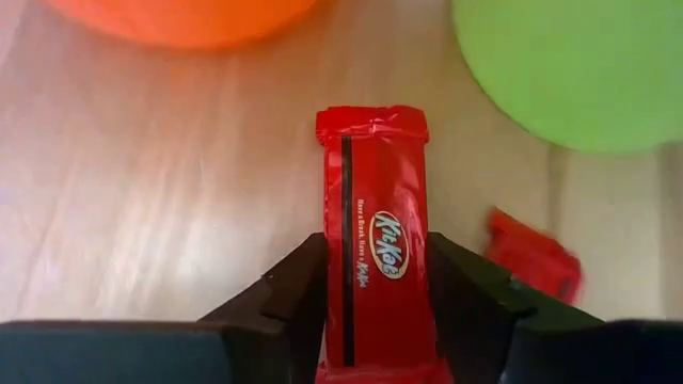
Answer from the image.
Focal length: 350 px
Quick one: pixel (491,94) or the red KitKat mini bar at (372,213), which is farther out from the camera? If something is missing from the image, reply "unknown".
pixel (491,94)
